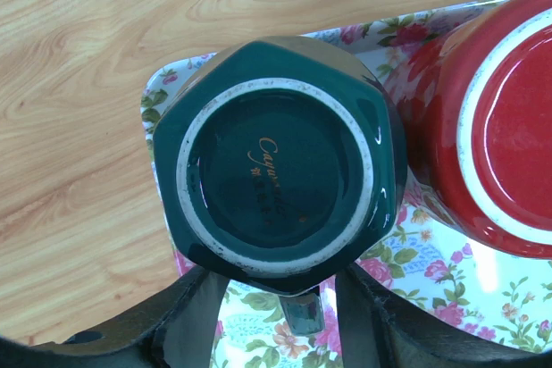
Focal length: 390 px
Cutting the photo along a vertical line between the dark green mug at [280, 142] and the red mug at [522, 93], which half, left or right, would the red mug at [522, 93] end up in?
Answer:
Right
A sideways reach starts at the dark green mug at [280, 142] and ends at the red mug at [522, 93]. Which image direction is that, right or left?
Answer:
Right
